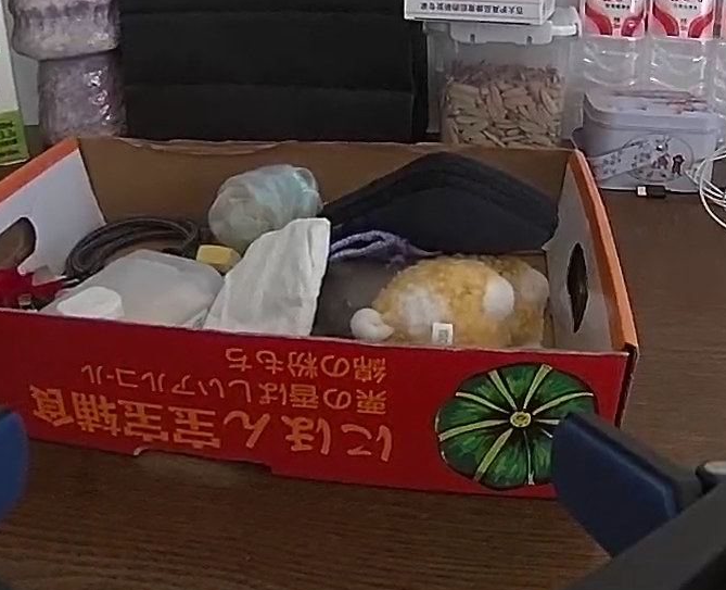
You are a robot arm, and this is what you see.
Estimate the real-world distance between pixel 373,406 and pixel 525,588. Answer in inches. Around 3.4 inches.
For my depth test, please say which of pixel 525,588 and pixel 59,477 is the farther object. The farther one is pixel 59,477.
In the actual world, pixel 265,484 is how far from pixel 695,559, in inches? 10.1 inches or so.
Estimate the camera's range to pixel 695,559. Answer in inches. Around 2.9 inches.
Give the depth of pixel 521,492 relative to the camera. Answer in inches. Maybe 11.9 inches.
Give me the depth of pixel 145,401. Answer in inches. I'd say 12.1 inches.
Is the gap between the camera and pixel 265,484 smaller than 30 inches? Yes.
